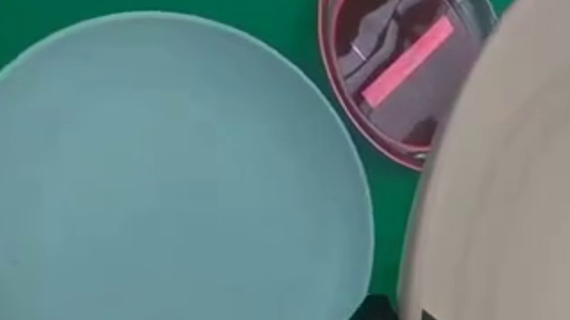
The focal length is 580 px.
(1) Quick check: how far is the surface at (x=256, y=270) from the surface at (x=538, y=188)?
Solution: ~18.8 centimeters
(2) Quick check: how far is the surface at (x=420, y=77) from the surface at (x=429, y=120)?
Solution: ~2.8 centimeters
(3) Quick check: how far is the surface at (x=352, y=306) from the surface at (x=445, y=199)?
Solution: ~20.3 centimeters
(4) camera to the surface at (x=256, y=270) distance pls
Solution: ~29.0 centimeters
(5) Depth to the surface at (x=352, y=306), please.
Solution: ~29.3 centimeters
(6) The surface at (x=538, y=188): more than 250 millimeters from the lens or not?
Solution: No
